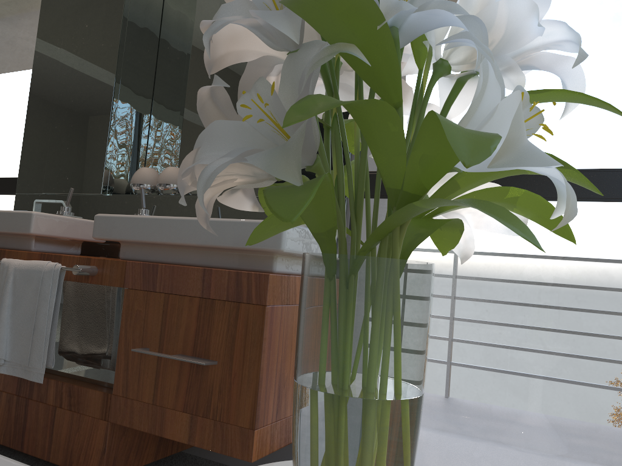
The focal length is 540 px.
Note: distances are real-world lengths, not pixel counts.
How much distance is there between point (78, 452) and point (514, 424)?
19.9ft

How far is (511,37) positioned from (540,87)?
3.79m

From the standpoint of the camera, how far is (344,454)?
1.64ft

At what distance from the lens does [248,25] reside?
53 centimetres

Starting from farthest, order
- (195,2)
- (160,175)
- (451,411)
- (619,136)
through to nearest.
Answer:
1. (451,411)
2. (619,136)
3. (195,2)
4. (160,175)

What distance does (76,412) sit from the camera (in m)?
1.67

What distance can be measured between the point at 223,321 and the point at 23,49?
8.21m

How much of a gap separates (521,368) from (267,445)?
8.79 feet

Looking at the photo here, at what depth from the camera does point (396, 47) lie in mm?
512

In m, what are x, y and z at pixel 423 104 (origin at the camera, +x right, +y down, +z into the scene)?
(0.12, -0.13, 0.57)

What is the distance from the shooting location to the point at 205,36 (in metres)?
0.52

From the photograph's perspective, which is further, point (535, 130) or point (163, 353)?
point (163, 353)

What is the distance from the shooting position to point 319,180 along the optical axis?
1.39 feet

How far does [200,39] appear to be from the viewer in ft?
8.27

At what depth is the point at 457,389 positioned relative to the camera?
3736mm

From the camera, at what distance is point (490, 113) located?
0.46 meters

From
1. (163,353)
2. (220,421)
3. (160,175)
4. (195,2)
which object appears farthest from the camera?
(195,2)

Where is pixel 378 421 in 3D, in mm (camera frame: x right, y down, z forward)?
(63, 180, 500)

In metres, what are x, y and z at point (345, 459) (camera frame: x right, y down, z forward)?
(0.03, 0.21, 0.50)

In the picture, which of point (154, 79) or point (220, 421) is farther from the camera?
point (154, 79)

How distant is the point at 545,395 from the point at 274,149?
3.67 meters

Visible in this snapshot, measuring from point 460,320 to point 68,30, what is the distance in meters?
5.76
